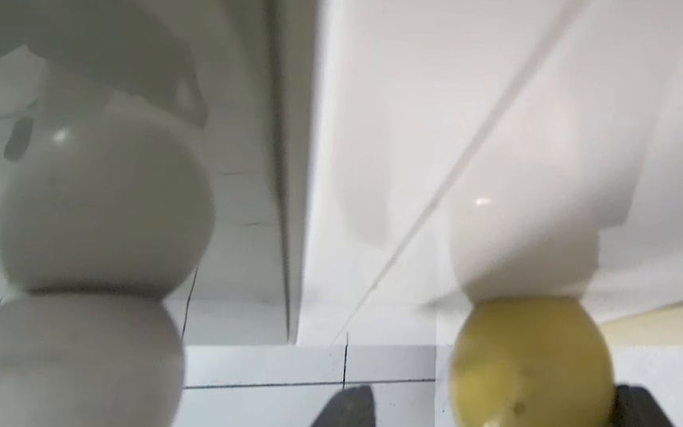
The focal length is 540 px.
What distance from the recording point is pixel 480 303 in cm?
10.6

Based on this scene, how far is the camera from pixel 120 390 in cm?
8.9

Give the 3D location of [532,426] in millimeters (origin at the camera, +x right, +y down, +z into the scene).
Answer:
(30, 31, 85)

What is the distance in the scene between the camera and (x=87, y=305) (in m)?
0.092

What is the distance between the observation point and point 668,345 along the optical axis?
20.4 cm

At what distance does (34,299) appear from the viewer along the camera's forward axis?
9.3cm

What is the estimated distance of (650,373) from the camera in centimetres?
21.7

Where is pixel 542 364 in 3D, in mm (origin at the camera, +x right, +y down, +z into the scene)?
(32, 23, 86)

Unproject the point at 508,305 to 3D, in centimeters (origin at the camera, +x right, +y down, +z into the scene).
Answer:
(3.0, 1.6, 9.7)

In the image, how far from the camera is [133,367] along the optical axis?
0.090 m

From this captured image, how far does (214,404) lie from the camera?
0.630 metres

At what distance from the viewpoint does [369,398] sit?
0.329 feet
